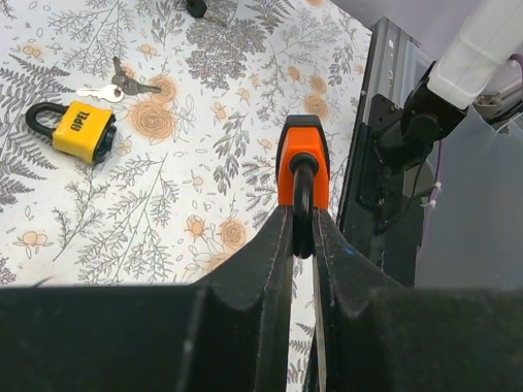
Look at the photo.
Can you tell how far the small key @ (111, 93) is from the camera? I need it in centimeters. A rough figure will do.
Along the camera's viewing axis, the small key @ (111, 93) is 39 cm out.
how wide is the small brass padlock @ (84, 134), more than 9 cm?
no
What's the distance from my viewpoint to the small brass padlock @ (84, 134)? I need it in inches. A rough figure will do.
Looking through the camera, the small brass padlock @ (84, 134) is about 13 in away.
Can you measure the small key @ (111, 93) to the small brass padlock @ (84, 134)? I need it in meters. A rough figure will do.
The small key @ (111, 93) and the small brass padlock @ (84, 134) are 0.07 m apart.
